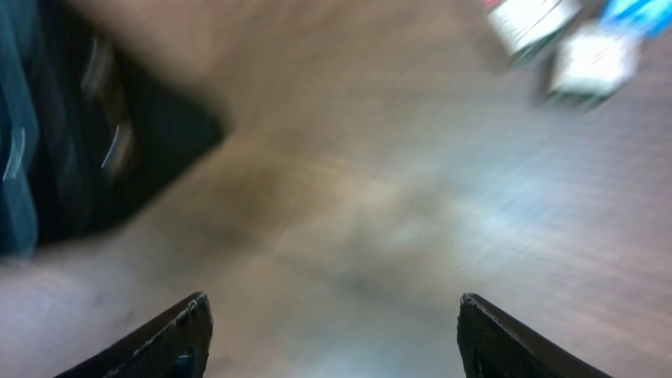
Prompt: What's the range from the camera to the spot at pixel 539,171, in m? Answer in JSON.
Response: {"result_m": 0.210}

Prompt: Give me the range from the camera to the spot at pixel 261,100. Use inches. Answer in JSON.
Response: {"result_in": 10.7}

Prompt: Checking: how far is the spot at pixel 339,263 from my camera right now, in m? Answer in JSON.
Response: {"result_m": 0.238}

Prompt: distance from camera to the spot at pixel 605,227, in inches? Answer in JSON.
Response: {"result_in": 7.8}

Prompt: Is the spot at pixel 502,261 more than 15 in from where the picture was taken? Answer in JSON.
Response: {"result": false}

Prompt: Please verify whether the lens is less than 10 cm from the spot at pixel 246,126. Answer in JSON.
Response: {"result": false}

